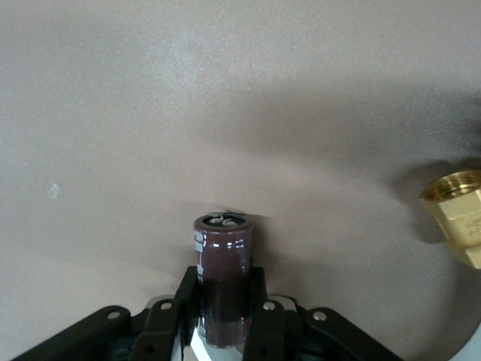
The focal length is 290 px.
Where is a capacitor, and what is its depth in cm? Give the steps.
Location: (224, 271)
Edge pixels: (198, 280), (249, 280)
Size in the image = 249 - 198 = 51 px
True size: about 2.5 cm
Distance = focal length * true size / size in the image = 290 * 2.5 / 51 = 14.2 cm
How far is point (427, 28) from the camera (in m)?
0.119
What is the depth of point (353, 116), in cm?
13.3
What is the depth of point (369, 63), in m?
0.126
